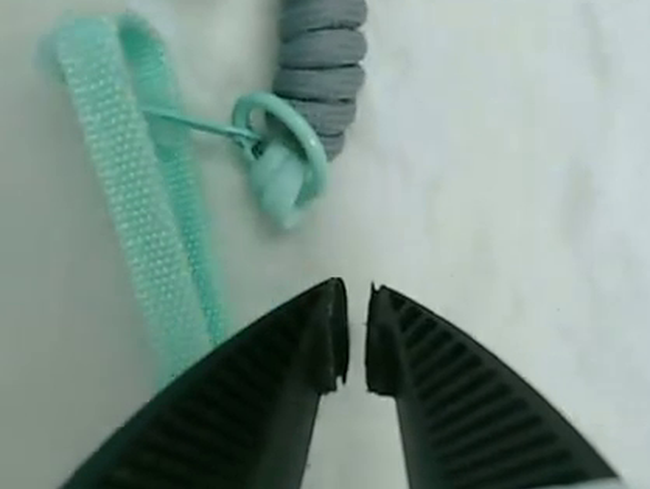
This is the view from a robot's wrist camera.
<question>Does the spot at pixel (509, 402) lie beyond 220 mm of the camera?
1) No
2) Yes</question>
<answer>1</answer>
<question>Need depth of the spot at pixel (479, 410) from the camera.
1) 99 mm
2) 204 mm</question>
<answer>1</answer>
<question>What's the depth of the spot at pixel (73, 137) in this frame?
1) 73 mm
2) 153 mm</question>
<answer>2</answer>
